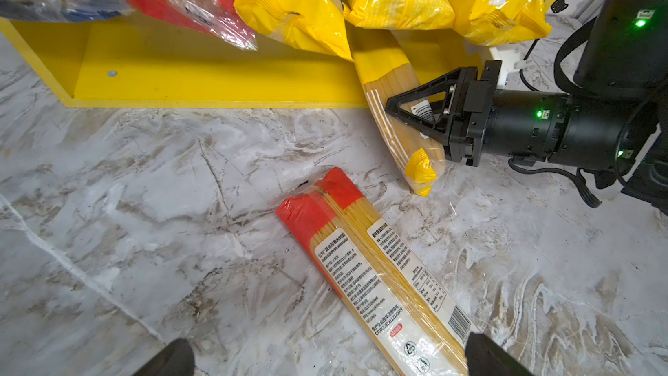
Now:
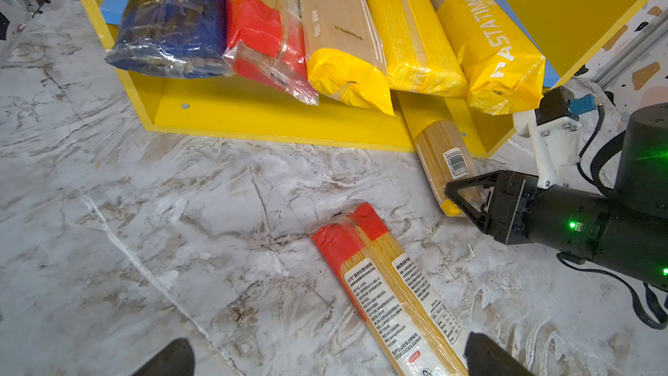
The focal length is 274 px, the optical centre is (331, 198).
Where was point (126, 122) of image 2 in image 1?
[40, 99]
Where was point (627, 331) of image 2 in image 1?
[613, 274]
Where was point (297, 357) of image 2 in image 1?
[267, 347]
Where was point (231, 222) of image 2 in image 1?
[180, 205]
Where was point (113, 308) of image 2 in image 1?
[41, 320]
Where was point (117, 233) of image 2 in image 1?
[39, 232]
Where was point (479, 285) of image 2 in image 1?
[463, 244]
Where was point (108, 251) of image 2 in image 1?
[29, 254]
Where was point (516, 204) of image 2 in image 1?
moved
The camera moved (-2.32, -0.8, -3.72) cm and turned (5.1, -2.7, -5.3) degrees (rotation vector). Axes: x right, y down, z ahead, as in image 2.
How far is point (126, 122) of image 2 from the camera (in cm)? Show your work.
In image 1: (40, 99)
Lens distortion: small
Corrected for the turn = (40, 99) rotated by (-5.1, 2.7, 5.3) degrees = (83, 106)
Shift in x = 83 − 126 = -43 px
Pixels from centre = 83 − 331 = -248 px
Depth = (focal length × move right − pixels from centre × move ahead) ÷ shift = (274 × (-2.32) − (-248) × (-3.72)) ÷ (-43) = (-635.68 − 922.56) ÷ (-43) = -1558.24 ÷ (-43) = 36.2 cm
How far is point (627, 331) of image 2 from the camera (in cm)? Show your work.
In image 1: (613, 274)
Lens distortion: small, but non-square pixels can throw off triangulation
Depth ≈ 34.6 cm
